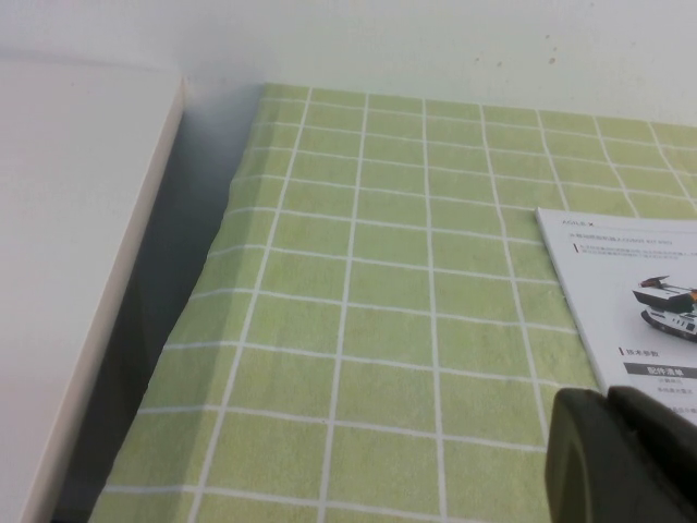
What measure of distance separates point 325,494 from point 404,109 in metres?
0.376

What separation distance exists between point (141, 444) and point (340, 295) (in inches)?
5.28

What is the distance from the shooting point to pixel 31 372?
12.23 inches

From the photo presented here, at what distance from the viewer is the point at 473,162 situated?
1.649 feet

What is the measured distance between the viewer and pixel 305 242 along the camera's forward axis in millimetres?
402

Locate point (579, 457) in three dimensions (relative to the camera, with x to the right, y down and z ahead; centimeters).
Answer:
(3.2, 2.6, 9.1)

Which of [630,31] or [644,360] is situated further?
[630,31]

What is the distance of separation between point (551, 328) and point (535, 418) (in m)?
0.068

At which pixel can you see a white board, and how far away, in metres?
(75,241), 0.388 metres

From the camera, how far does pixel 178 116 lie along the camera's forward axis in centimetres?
55.5

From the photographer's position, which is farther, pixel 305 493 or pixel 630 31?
pixel 630 31

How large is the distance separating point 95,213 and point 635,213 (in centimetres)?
36.5

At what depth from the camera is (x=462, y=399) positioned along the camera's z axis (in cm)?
31.6

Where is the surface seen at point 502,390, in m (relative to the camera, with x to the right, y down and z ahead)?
(0.077, 0.059, 0.324)

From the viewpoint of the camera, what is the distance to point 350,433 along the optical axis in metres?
0.294

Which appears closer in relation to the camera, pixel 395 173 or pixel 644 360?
pixel 644 360

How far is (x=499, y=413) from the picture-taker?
312mm

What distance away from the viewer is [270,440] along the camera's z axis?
287 millimetres
